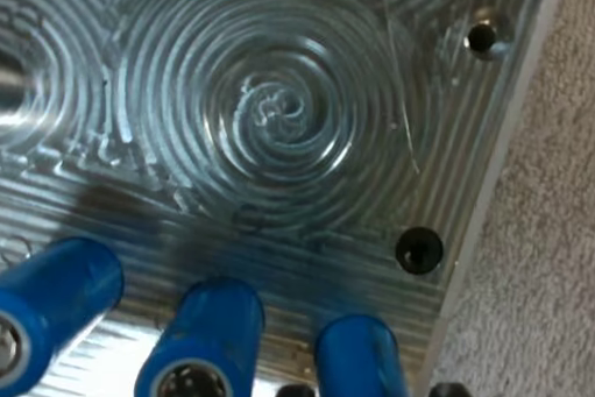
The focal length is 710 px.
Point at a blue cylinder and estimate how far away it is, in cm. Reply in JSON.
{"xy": [195, 380], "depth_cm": 11.2}
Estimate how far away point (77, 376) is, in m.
0.150
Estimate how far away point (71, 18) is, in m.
0.140
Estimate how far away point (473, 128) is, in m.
0.151
